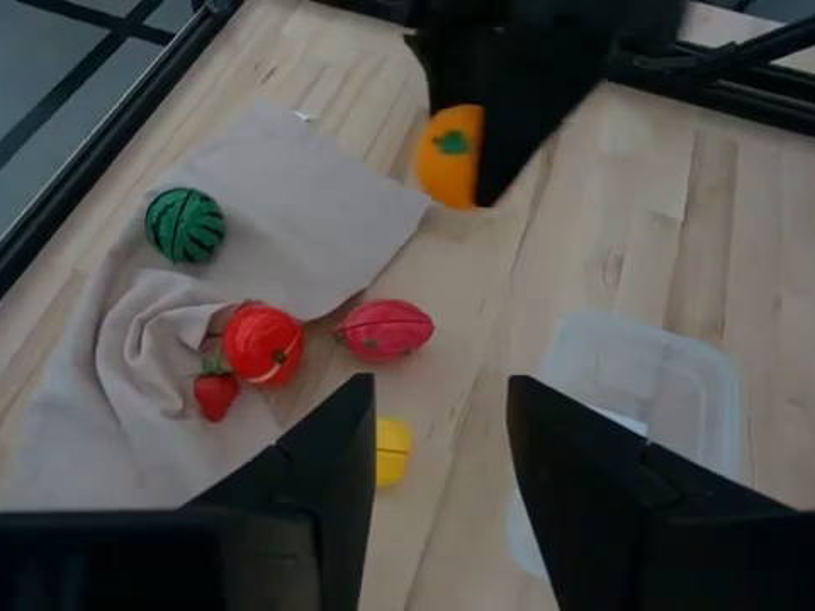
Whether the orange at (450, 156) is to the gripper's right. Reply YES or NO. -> YES
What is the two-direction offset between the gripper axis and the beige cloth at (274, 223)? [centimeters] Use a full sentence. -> The in-plane displacement from the gripper axis to the beige cloth at (274, 223) amounts to 11.7 cm to the left and 3.8 cm down.
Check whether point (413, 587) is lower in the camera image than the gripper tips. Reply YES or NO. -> YES.
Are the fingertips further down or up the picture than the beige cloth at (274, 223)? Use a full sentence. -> The fingertips are further down in the picture.
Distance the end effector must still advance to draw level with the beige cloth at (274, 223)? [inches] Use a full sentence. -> Along where the gripper points, the separation between its tips and the beige cloth at (274, 223) is 15.1 in.
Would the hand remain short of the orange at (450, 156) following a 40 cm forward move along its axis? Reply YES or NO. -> NO
